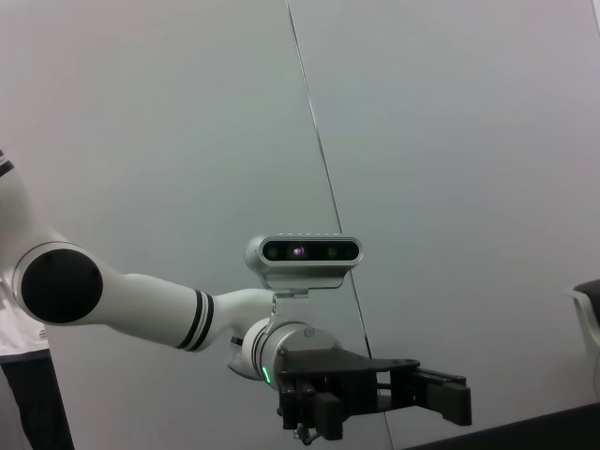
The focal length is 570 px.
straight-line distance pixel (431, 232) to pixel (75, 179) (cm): 47.1
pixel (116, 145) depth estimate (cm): 72.7
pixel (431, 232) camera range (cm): 77.5
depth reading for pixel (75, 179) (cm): 72.4
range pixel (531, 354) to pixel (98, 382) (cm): 57.7
